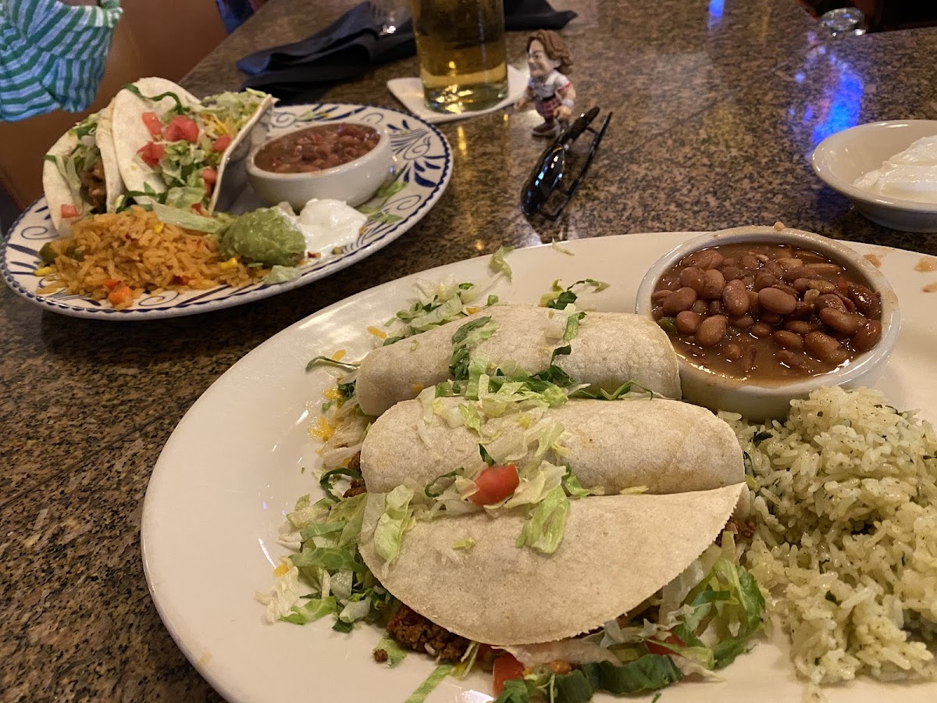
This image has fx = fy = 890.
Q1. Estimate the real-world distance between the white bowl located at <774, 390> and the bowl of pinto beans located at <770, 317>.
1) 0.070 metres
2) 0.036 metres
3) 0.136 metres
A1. 2)

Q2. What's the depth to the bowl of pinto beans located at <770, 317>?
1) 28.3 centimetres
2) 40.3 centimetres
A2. 2)

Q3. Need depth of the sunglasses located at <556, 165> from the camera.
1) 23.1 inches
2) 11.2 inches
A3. 1)

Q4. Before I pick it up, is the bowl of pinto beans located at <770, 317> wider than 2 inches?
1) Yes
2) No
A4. 1)

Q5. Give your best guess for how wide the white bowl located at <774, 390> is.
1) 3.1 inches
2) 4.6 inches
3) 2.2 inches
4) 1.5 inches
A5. 2)

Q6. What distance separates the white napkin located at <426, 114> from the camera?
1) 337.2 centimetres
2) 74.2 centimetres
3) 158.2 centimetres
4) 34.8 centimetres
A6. 2)

